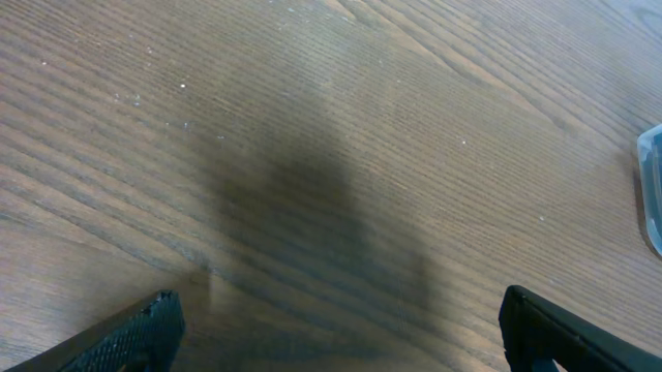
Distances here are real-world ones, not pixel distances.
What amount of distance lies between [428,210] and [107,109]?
157 mm

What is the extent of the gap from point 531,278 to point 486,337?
4.6 cm

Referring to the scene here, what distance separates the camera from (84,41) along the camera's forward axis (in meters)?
0.15

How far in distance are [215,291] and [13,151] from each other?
92 mm

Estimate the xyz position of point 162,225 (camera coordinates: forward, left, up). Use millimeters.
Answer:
(132, 68, -15)

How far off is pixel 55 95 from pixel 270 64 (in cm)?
9.6

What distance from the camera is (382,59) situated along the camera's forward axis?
8.25 inches

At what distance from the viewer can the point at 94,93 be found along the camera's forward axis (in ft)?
0.47

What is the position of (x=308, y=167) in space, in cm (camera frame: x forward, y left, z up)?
(16.3, 1.2, 0.9)

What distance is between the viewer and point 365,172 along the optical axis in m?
0.17

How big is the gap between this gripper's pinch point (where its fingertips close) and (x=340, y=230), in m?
0.06

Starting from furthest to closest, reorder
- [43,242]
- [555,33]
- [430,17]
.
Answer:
1. [555,33]
2. [430,17]
3. [43,242]

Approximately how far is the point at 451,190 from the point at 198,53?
0.15 meters

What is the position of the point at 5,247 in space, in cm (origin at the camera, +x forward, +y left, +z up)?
(11.3, 11.2, -2.1)

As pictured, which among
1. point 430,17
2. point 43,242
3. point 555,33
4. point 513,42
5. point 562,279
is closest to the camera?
point 43,242

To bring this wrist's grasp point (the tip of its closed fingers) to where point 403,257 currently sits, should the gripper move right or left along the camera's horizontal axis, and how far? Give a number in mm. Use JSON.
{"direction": "right", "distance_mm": 34}

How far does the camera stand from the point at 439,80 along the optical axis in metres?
0.22

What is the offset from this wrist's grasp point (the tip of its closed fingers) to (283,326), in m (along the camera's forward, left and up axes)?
(0.036, 0.019, -0.021)

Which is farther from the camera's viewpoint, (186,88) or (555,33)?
(555,33)

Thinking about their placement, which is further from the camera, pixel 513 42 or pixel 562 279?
pixel 513 42

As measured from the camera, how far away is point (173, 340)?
0.09 m

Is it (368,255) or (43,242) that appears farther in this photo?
(368,255)

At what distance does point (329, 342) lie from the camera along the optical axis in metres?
0.14

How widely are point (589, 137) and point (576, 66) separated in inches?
3.03

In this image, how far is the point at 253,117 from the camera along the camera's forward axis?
16.4cm

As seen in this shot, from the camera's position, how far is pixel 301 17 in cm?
20.2

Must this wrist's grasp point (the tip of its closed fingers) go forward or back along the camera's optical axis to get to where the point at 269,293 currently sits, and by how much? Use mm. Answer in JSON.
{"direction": "forward", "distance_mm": 39}
